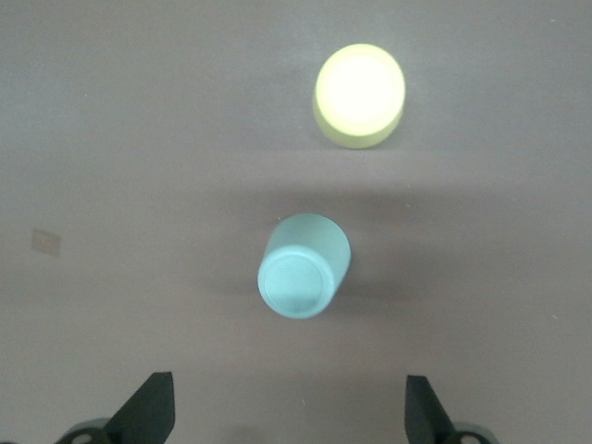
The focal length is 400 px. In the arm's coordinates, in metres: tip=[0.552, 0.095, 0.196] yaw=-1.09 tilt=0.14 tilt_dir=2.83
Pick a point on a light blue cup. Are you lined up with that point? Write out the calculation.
Light blue cup: pixel (307, 259)
Spot straight below the gripper: (318, 290)
Offset right in the picture ≈ -0.008 m
Offset up in the picture ≈ 0.022 m
Picture right, in the arm's axes = (cos(yaw), sin(yaw)) = (cos(-1.09), sin(-1.09)) = (0.462, -0.887)
Picture up, in the arm's axes = (-sin(yaw), cos(yaw)) = (0.887, 0.462)
Move = offset right × picture right + offset up × picture up = -0.008 × (0.462, -0.887) + 0.022 × (0.887, 0.462) = (0.016, 0.017) m
New position = tip + move = (0.552, 0.095) + (0.016, 0.017) = (0.568, 0.112) m
Length of the move = √(0.016² + 0.017²) = 0.023 m
Lined up (within 0.02 m)? 0.023 ≥ 0.02, so no
